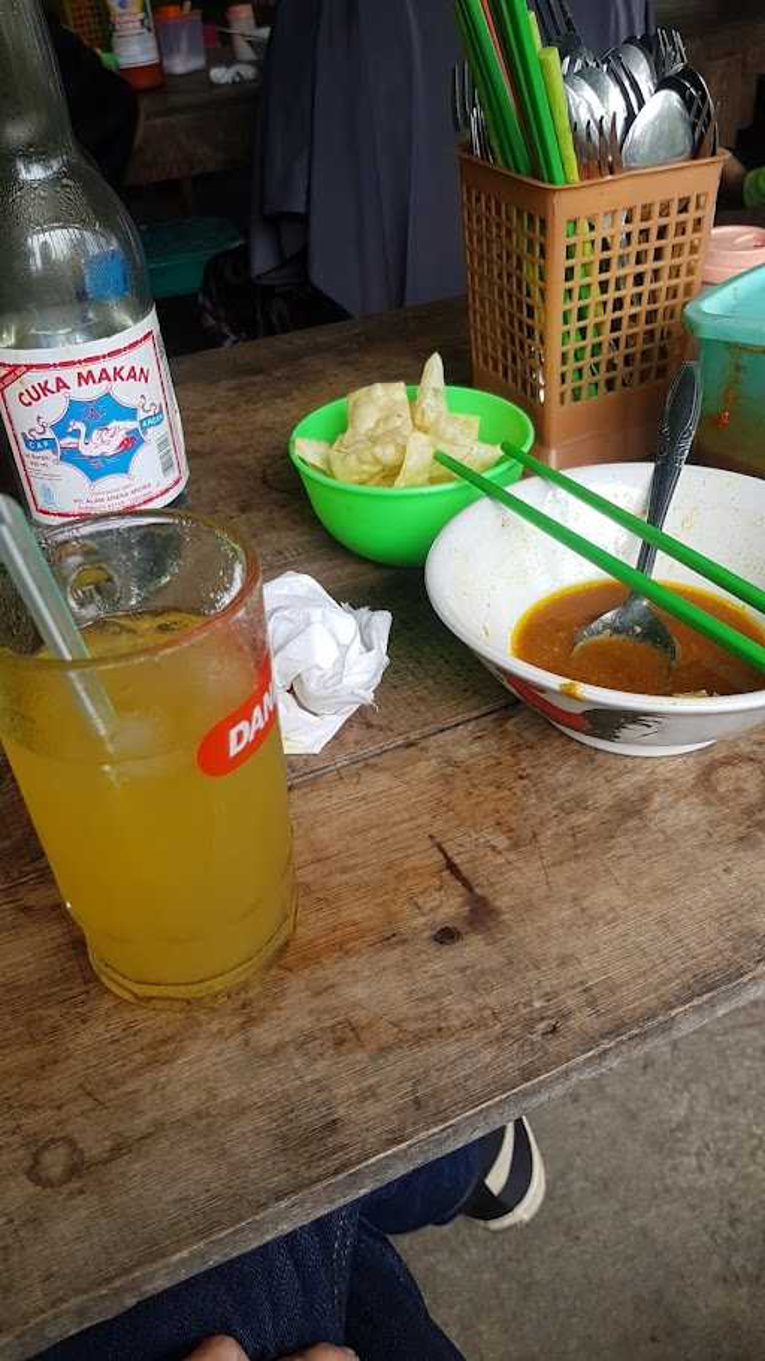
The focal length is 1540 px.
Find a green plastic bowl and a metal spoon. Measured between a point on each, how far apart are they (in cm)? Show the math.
Green plastic bowl: pixel (413, 504), depth ≈ 71.8 cm
Metal spoon: pixel (661, 497), depth ≈ 70.2 cm
Difference in the image plane ≈ 11.3 cm
Depth difference = 71.8 - 70.2 = 1.6 cm
Distance = √(difference in the image plane² + depth difference²) = √(11.3² + 1.6²) = 11.4 cm
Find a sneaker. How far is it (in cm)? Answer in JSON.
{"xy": [510, 1180], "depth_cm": 97.2}
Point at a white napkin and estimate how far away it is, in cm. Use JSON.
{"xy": [321, 658], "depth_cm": 66.1}
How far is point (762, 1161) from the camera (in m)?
1.007
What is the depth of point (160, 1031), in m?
0.561
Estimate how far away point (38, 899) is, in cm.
60.8
